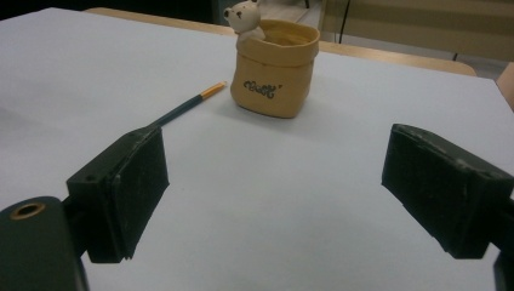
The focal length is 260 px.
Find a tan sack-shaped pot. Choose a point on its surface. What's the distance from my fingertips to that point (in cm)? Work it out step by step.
Where the fingertips would meet: at (277, 165), depth: about 11.2 cm
Tan sack-shaped pot: at (270, 86), depth: about 25.0 cm
Forward = object depth - fingertip depth = 25.0 - 11.2 = 13.8 cm
Right of the fingertips: about 0.5 cm
Down from the fingertips: about -6.5 cm
Total distance = sqrt(forward^2 + right^2 + down^2) = sqrt(13.8^2 + 0.5^2 + (-6.5)^2) = 15.3 cm
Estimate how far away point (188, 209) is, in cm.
19.1
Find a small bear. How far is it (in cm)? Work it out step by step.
Location: (241, 15)
Opposite edges: (229, 24), (259, 19)
Size in pixels = sqrt((259 - 229)^2 + (24 - 19)^2) = 30 px
True size: about 2.6 cm
Distance from the camera = focal length * true size / size in pixels = 260 * 2.6 / 30 = 22.5 cm
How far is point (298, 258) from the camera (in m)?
0.164
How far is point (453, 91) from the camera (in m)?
0.323
